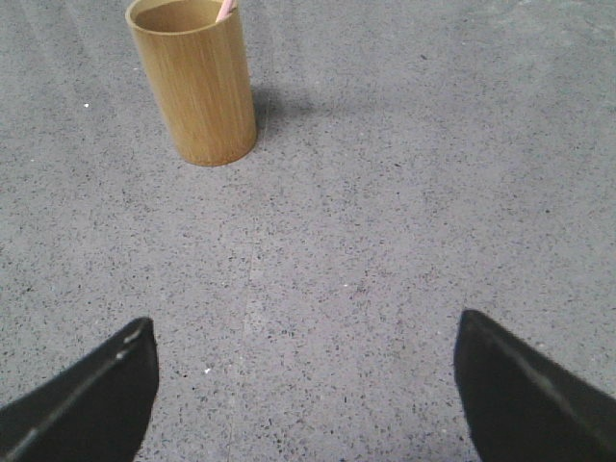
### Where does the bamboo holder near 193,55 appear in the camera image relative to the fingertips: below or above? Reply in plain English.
In the camera image, the bamboo holder near 193,55 is above the fingertips.

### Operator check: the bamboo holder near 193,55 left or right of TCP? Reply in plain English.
The bamboo holder near 193,55 is positioned to the gripper's left.

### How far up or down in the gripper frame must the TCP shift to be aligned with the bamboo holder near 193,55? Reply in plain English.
The gripper-frame vertical offset from the gripper line to the bamboo holder near 193,55 comes out to 2.4 inches up.

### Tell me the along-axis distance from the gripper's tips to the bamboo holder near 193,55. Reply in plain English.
The approach depth from the fingertips to the bamboo holder near 193,55 is about 10.5 inches.

